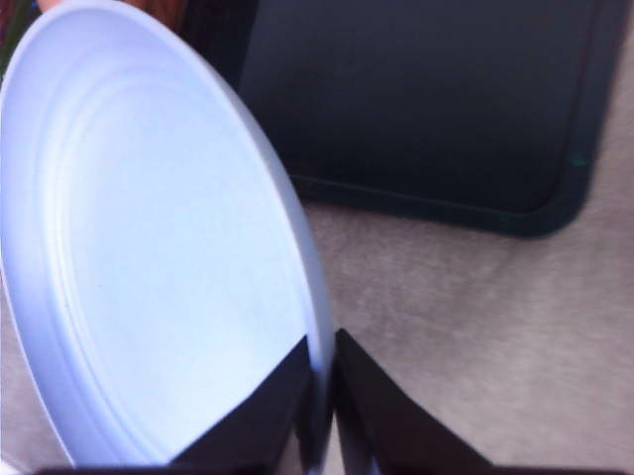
(1) Which is the closer of the two, the plate seen at <159, 257> or point <313, 427>? Return JSON.
Solution: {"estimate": "point <313, 427>"}
(2) What is the true 3D distance from point <263, 60> to point <30, 219> in centimeters? Return JSON.
Solution: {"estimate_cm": 17.0}
(3) Which of the two, point <30, 219> or point <123, 108>, is further from the camera? Return JSON.
Solution: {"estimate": "point <30, 219>"}
(4) I'd like the distance from the camera to point <500, 339>. (in centimeters) Return JSON.
Solution: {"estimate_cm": 21.8}
(5) What depth does the camera see point <263, 60> at in centimeters? Return JSON.
Solution: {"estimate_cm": 29.8}
(6) Depth to point <612, 447>, please. (in centimeters) Return JSON.
Solution: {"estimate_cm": 19.3}
(7) Please estimate how far the plate seen at <159, 257> lies from point <133, 145>. (in centimeters) Return JSON.
Solution: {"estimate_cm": 4.1}
(8) Looking at this photo, what's the depth of point <133, 145> in centimeters? Return JSON.
Solution: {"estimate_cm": 15.9}
